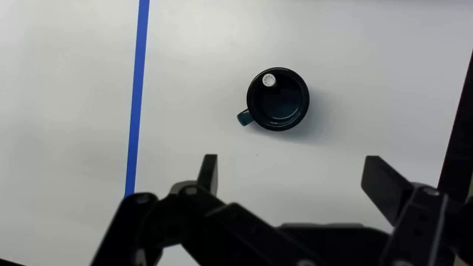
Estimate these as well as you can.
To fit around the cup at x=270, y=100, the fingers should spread 0.10 metres.
